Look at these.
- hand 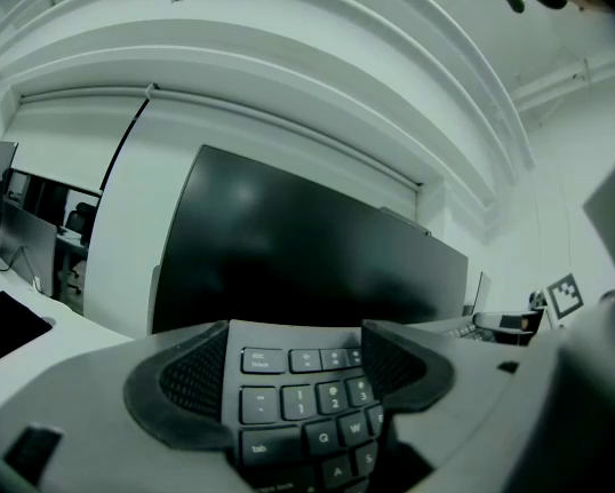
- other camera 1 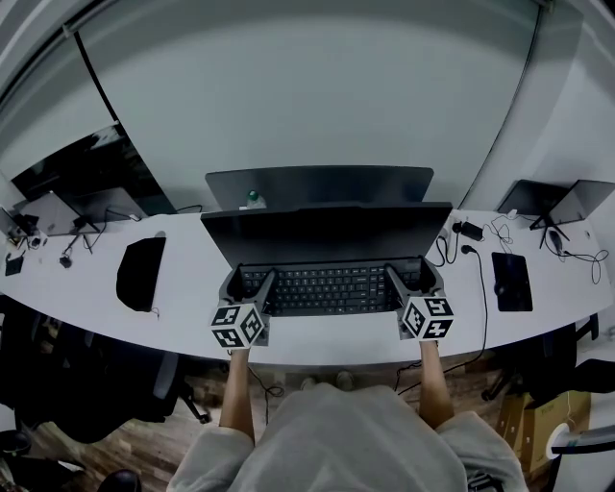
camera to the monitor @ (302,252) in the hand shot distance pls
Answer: 0.161 m
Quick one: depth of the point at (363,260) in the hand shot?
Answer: 0.191 m
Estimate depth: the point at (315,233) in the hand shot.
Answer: 0.167 m
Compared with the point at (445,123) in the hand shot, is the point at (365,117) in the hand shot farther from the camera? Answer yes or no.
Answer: no
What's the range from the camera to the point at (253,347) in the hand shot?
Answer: 0.077 m
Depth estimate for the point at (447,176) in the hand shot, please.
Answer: 0.950 m
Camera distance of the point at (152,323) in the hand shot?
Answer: 0.107 m
